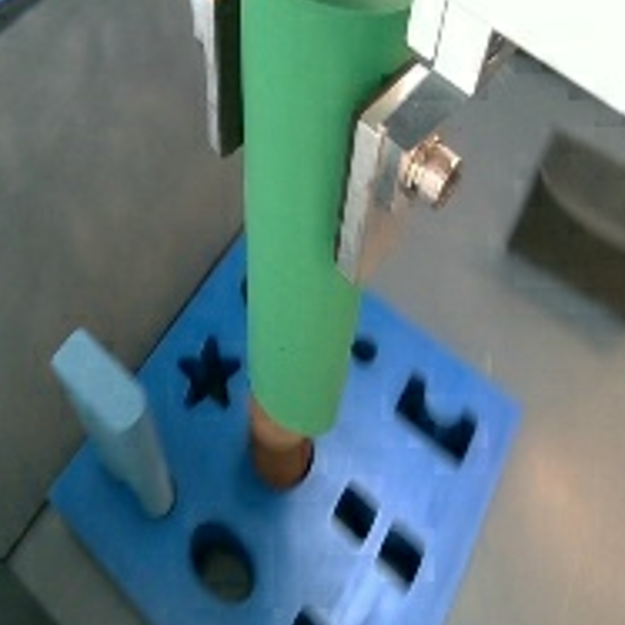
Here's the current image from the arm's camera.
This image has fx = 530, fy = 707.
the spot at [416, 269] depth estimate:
486 millimeters
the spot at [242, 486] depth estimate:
336 millimeters
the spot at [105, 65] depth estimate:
392 millimeters
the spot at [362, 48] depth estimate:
124 millimeters
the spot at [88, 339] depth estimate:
258 millimeters
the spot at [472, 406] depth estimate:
375 millimeters
